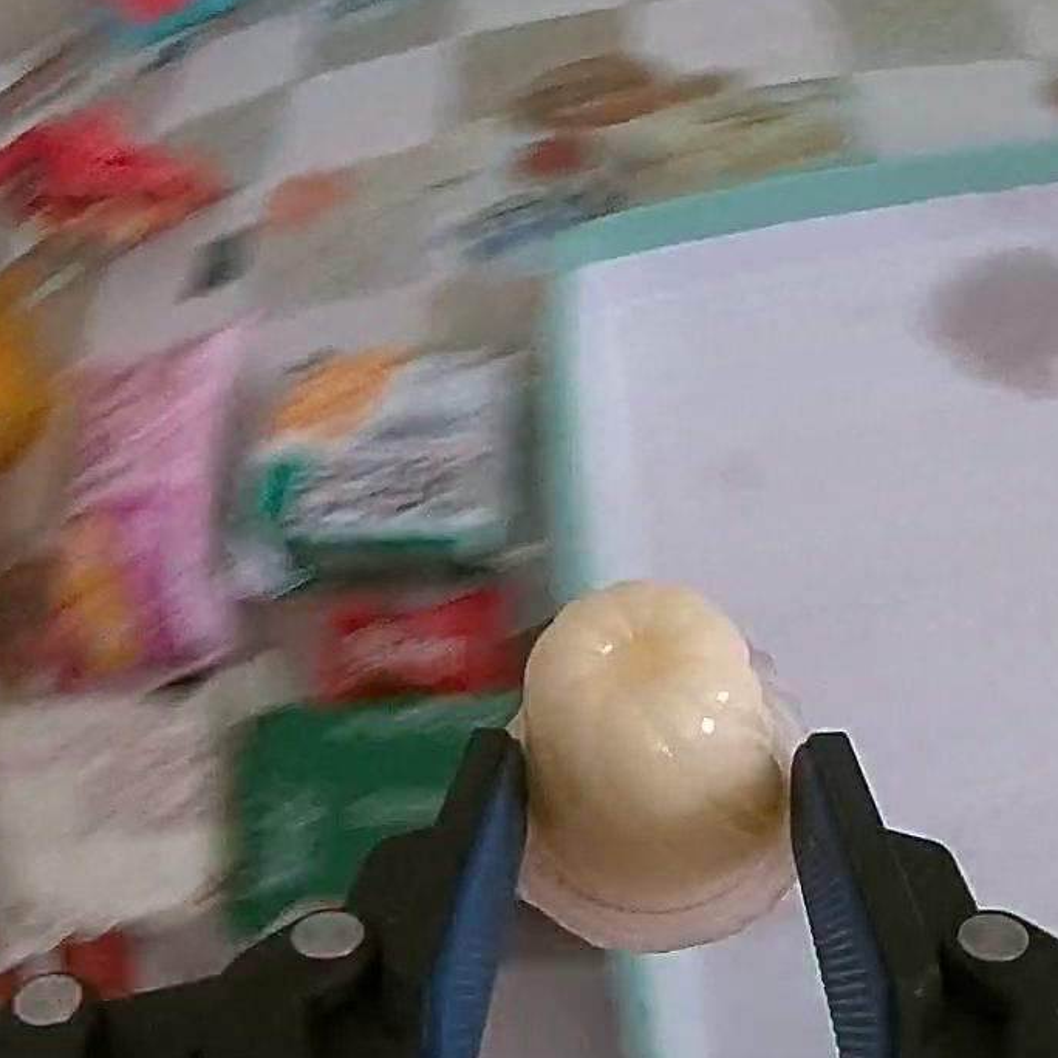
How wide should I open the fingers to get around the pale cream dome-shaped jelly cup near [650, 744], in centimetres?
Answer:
About 3 centimetres.
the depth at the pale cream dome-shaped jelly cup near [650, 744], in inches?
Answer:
It's roughly 4 inches from the lens.
